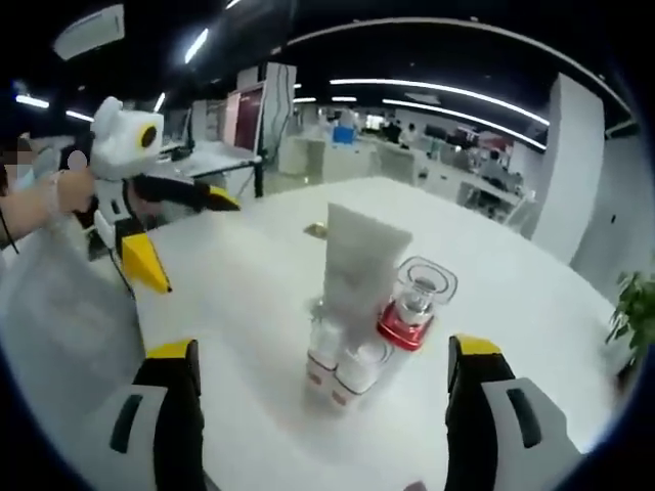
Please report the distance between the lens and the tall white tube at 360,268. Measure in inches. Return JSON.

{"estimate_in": 5.6}

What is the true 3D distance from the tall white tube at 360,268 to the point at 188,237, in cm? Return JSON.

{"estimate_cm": 45.0}

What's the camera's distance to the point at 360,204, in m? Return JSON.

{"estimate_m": 0.717}

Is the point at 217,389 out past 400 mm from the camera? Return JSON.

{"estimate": false}

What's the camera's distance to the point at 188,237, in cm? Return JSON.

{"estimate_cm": 43.5}

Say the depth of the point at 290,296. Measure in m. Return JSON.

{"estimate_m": 0.324}

